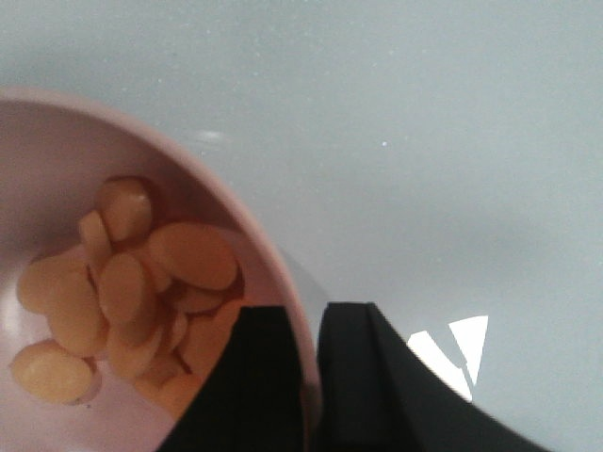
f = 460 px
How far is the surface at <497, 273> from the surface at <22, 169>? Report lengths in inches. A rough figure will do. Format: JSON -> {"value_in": 6}
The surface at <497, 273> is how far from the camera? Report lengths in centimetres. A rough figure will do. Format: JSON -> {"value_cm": 16}
